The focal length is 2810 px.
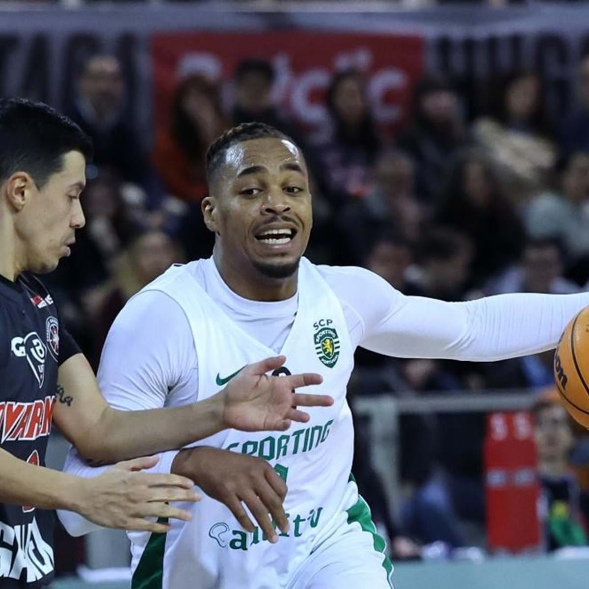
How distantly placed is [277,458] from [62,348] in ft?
2.64

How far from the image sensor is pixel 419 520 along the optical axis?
48.3ft

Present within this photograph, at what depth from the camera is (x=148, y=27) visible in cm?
1973

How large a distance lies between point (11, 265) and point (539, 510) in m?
7.19

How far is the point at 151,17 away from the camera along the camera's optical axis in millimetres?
19687

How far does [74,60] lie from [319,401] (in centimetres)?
1187

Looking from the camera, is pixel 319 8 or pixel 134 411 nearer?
pixel 134 411

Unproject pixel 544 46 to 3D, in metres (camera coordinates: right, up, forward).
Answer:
(1.86, 1.84, 20.84)

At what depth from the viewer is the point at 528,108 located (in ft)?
68.5

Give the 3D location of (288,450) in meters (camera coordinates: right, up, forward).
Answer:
(-0.02, -0.49, 8.74)

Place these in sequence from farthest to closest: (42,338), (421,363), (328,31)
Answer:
(328,31) → (421,363) → (42,338)

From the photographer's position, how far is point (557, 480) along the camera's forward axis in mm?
14852

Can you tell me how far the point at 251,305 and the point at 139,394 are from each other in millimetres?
660

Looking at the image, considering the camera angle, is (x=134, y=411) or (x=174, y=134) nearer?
(x=134, y=411)

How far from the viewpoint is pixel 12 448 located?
7.70 m

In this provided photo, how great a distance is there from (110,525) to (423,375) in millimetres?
9415

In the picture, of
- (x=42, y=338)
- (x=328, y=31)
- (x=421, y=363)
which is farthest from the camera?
(x=328, y=31)

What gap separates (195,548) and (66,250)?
1.20 meters

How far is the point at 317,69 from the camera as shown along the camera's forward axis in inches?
801

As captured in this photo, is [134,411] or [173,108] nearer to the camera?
[134,411]

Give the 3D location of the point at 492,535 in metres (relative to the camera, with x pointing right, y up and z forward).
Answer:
(1.03, -1.26, 14.66)

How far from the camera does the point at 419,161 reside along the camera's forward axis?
67.3 feet

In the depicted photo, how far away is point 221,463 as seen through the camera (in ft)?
26.6
